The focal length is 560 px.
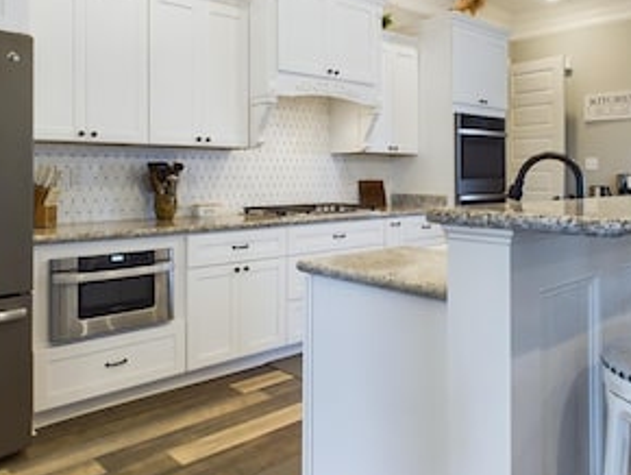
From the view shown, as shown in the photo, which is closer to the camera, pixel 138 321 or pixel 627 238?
pixel 627 238

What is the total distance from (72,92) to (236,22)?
1150 millimetres

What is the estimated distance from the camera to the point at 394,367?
1638 millimetres

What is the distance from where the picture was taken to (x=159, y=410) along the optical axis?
3.03 metres

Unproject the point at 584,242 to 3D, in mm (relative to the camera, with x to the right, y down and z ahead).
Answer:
(721, 5, 1469)

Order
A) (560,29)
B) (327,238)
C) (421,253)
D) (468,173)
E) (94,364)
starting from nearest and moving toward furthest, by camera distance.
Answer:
(421,253), (94,364), (327,238), (468,173), (560,29)

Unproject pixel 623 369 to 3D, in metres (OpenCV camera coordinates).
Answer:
(0.74, 0.30, 1.34)

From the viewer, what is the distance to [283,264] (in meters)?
3.58

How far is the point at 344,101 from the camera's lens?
435 cm

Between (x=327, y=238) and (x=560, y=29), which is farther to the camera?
(x=560, y=29)

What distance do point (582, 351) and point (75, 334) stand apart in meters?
2.25

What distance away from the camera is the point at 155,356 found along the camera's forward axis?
312cm

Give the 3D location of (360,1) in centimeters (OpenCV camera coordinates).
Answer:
(34, -179, 398)

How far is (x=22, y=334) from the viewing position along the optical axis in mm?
2484

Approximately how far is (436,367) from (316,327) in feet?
1.58

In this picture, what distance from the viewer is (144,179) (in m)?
3.58

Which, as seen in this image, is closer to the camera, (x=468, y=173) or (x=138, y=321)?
(x=138, y=321)

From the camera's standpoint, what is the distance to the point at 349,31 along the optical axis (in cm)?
396

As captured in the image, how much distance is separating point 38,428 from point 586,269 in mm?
2564

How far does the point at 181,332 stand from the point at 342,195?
2.03 meters

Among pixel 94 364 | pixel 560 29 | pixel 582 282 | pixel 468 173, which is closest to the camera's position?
pixel 582 282

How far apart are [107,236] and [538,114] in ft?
15.8

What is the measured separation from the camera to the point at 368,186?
476 cm
